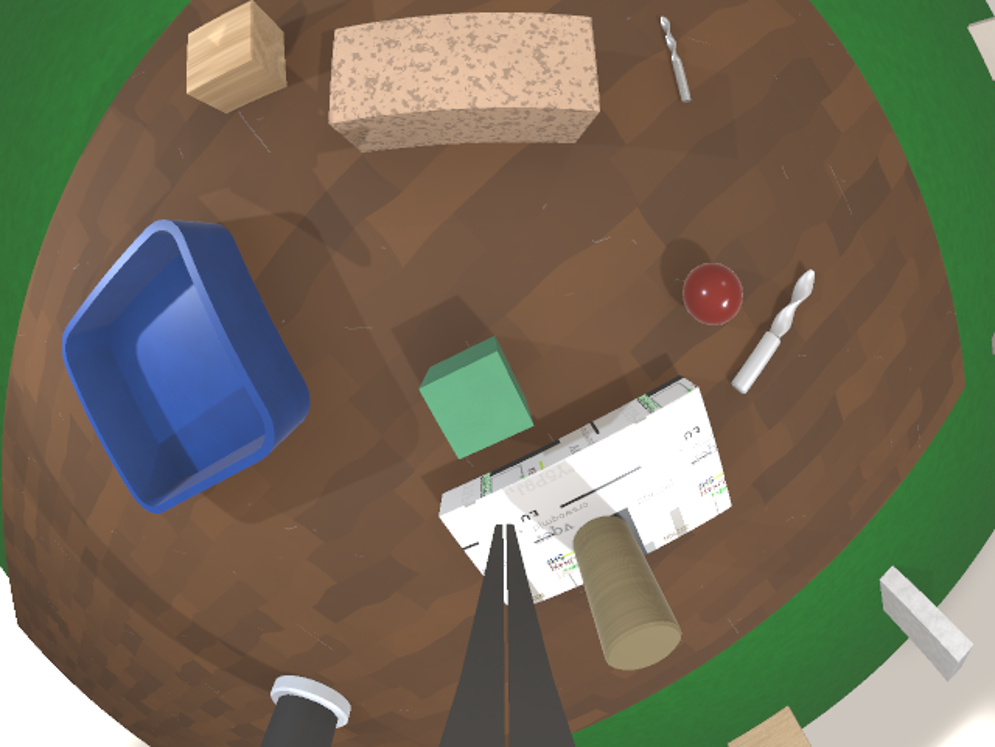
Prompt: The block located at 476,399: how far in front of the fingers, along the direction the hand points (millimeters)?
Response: About 90 mm, forward only.

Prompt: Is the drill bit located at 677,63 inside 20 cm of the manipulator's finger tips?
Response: no

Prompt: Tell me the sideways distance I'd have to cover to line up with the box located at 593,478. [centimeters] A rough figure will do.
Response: Estimate: 5 cm to the right.

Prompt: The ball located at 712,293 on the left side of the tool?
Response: no

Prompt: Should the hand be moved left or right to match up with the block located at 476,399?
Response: I'm going with left.

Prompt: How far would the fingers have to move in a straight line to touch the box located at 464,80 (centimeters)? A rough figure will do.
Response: 17 cm away.

